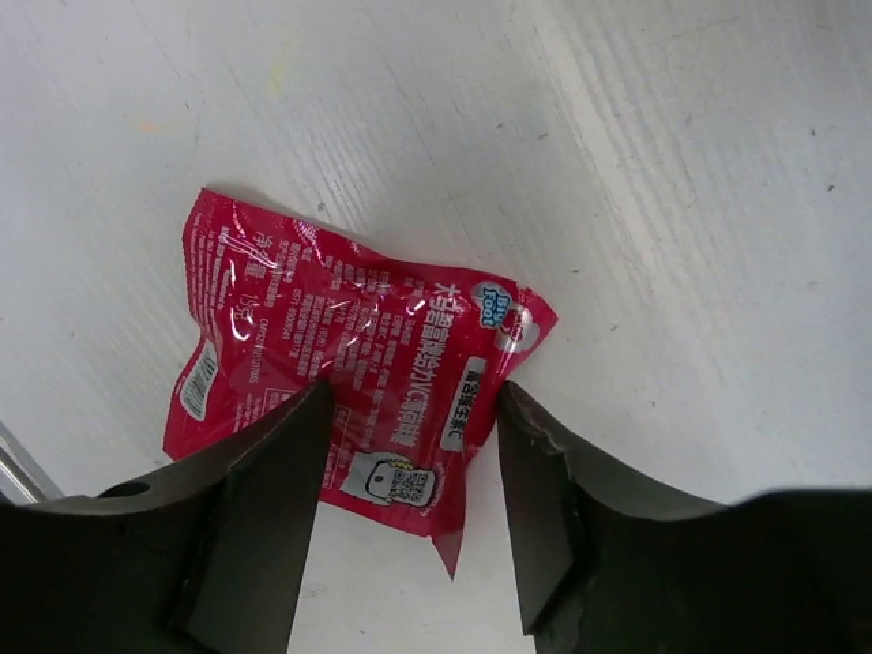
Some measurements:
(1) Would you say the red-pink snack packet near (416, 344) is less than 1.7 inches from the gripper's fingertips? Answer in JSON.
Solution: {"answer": true}
